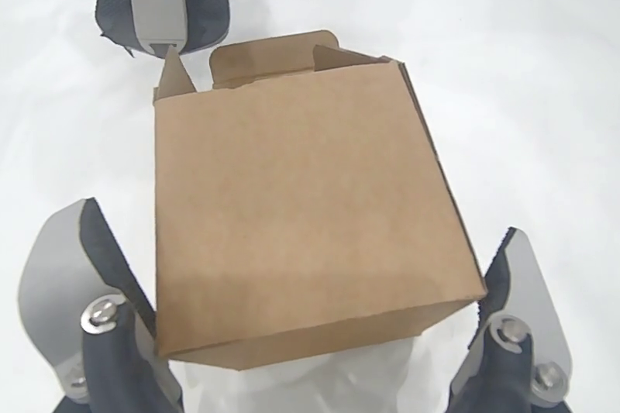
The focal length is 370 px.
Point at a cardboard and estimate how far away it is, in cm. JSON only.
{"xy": [308, 226], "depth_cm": 9.8}
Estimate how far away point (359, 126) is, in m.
0.111
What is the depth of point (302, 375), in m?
0.156
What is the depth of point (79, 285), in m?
0.084
